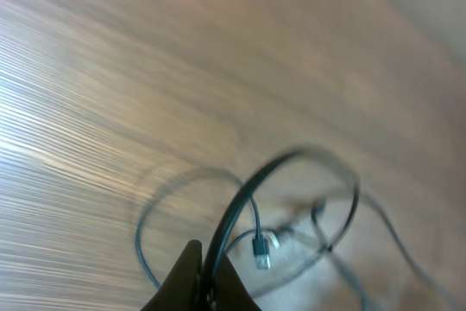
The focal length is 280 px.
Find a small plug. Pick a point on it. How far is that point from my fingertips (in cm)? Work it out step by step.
Where the fingertips would meet: at (204, 255), depth ≈ 9.5 cm
Small plug: at (260, 241), depth ≈ 28.6 cm
Ahead = object depth - fingertip depth = 28.6 - 9.5 = 19.1 cm
Right of the fingertips ≈ 5.5 cm
Down from the fingertips ≈ 5.3 cm
Total distance = √(ahead² + right² + down²) = √(19.1² + 5.5² + 5.3²) = 20.6 cm
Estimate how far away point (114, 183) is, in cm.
23.7
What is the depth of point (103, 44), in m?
0.24
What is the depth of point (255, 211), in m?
0.29
